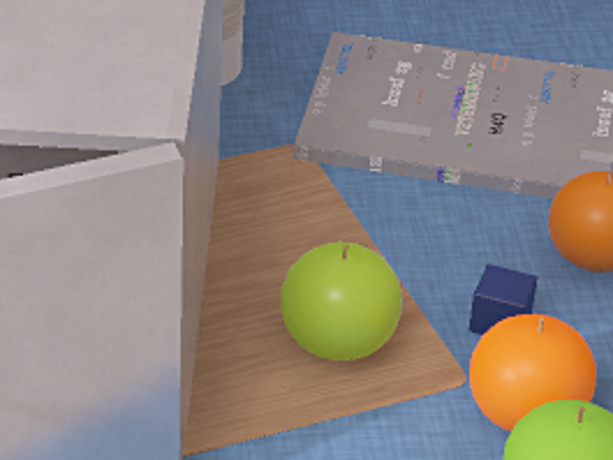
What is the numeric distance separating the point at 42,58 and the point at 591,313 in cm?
43.2

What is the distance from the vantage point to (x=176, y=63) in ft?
3.58

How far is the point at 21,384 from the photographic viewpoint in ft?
3.54

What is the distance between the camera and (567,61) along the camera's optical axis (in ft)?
5.13

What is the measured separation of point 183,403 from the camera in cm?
118.9

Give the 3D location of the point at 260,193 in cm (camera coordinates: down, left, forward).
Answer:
(-2.5, 3.2, 142.0)

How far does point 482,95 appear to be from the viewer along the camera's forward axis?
1.50 metres

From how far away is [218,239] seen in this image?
137.9 centimetres

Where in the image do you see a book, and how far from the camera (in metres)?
[459, 116], 1.480 metres

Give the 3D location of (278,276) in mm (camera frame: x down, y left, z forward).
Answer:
(30, 18, 1352)

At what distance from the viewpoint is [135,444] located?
1.14 m

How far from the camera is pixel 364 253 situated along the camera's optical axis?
1.27m

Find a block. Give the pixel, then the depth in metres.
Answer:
(500, 297), 1.298 metres
